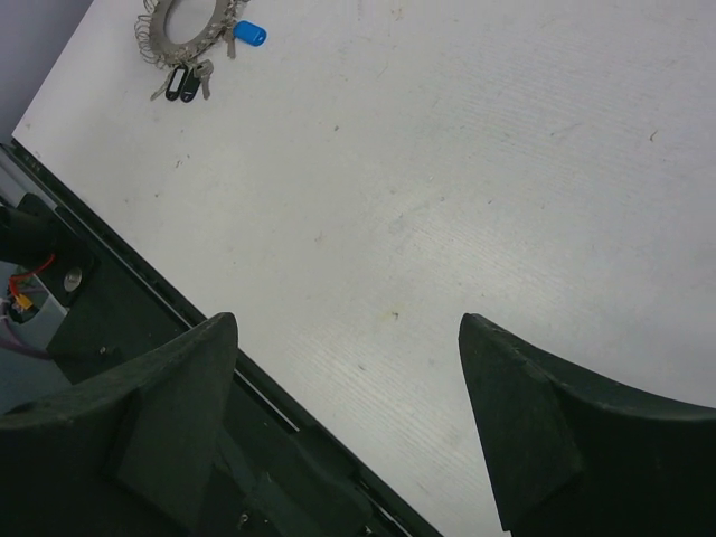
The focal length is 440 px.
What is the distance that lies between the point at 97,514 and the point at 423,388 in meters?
0.279

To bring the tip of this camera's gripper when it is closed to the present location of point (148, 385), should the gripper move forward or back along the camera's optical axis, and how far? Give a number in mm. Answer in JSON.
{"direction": "back", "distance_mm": 64}

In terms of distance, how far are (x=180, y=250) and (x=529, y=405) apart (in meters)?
0.437

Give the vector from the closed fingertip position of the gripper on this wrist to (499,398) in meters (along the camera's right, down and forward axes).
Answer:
(0.038, 0.014, -0.041)

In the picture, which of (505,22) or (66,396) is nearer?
(66,396)

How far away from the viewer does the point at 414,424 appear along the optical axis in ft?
1.064

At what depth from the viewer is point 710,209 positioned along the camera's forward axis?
28.0 cm

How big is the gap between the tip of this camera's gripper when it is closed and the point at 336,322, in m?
0.223

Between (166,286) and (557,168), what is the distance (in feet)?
1.272

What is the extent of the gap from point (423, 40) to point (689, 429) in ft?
1.380

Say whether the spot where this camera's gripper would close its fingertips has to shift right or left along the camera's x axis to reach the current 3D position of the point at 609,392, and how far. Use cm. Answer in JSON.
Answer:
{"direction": "right", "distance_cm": 4.8}

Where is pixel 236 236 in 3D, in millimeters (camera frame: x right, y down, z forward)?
(-118, -30, 437)

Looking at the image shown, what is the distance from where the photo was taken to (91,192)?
0.553 meters

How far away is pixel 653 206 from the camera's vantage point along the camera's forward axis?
29.4cm

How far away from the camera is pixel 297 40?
0.468 meters

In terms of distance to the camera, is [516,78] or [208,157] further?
[208,157]

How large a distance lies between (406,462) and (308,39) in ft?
1.366

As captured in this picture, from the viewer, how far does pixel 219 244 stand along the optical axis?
444 millimetres

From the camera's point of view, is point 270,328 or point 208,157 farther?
point 208,157

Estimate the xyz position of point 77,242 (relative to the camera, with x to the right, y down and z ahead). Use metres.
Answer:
(-0.336, -0.030, 0.527)

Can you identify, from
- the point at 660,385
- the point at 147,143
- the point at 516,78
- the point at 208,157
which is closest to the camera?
the point at 660,385

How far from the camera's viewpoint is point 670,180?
11.56 inches

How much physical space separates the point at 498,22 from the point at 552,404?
38.7 centimetres

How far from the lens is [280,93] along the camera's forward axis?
0.459 m

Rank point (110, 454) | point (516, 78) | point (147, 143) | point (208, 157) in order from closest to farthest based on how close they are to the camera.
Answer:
point (110, 454) < point (516, 78) < point (208, 157) < point (147, 143)

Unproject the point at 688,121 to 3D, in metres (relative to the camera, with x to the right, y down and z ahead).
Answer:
(0.228, -0.100, 0.298)

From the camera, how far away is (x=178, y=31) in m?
0.558
